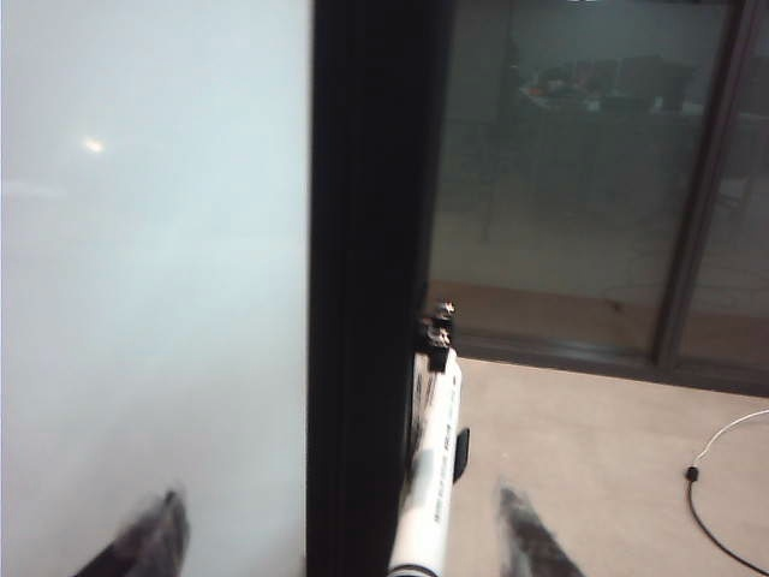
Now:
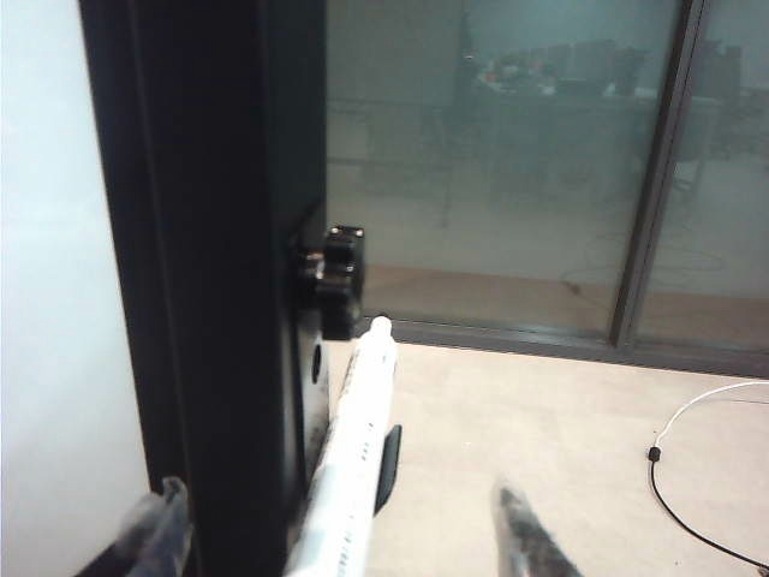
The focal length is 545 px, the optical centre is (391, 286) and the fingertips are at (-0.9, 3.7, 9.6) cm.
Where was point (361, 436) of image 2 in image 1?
[443, 433]
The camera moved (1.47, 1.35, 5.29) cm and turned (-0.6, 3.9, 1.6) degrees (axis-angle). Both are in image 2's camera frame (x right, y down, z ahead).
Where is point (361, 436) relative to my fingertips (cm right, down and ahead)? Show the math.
Match in image 1: (443, 433)
Lens distortion: small
Corrected for the turn = (443, 433) rotated by (0.6, -3.9, -1.6) degrees = (410, 425)
Parallax in x = 410 - 361 = 49 px
Pixels from centre = 410 - 391 = 19 px
Depth = (focal length * move right - pixels from centre * move ahead) / parallax = (545 * 1.47 - 19 * 5.29) / 49 = (801.15 - 100.51) / 49 = 700.64 / 49 = 14.3 cm
Right of the camera = (x - centre x) * depth / focal length = (361 - 391) * 14.3 / 545 = -0.8 cm
Down from the camera = (y - centre y) * depth / focal length = (436 - 286) * 14.3 / 545 = 3.9 cm
Offset = (right, down, depth) - fingertips = (-0.8, 3.9, 14.3) - (-0.9, 3.7, 9.6) = (0.1, 0.2, 4.7) cm
Would the fingertips close on that exact spot? no
